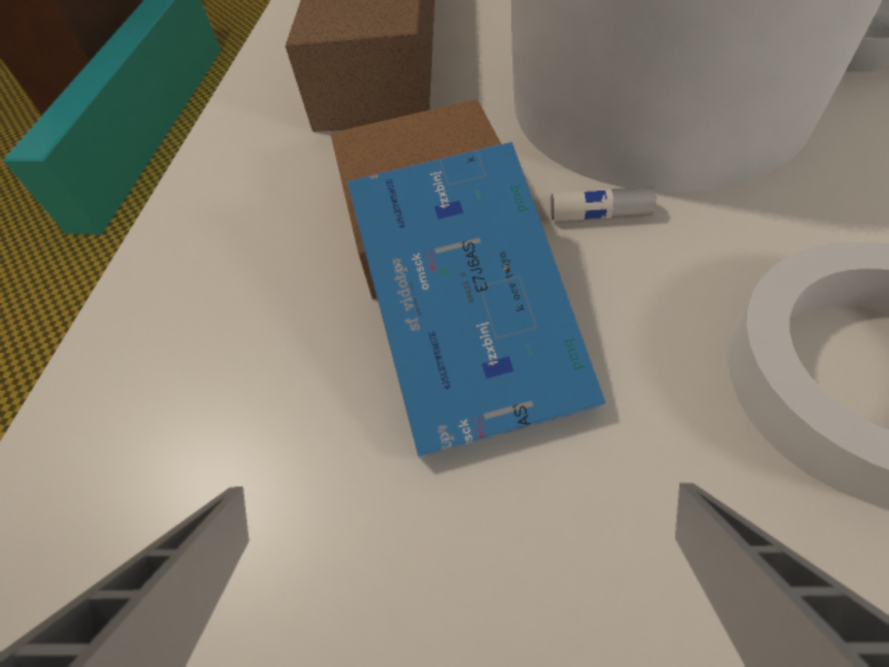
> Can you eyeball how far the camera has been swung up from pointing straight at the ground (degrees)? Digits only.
37
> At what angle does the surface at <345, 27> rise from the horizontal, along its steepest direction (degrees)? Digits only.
0
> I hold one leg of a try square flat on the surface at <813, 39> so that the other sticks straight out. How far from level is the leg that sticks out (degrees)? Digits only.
1
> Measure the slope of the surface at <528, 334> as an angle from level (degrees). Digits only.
20
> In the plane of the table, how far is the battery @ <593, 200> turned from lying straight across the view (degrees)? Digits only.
0
